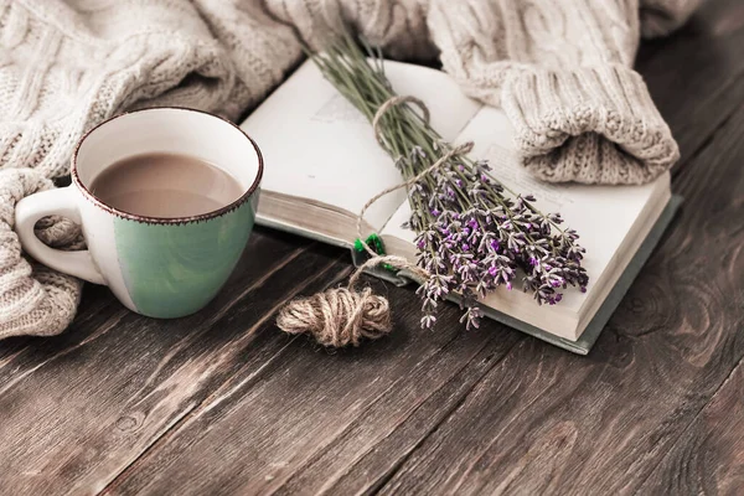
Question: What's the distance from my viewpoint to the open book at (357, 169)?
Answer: ~846 millimeters

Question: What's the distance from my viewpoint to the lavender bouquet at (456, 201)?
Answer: ~778 millimeters

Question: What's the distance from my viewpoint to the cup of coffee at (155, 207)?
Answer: ~744 millimeters

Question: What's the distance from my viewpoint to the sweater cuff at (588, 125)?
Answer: ~809 millimeters

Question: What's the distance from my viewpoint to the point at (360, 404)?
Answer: ~748 millimeters

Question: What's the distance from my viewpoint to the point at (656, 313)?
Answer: ~803 millimeters

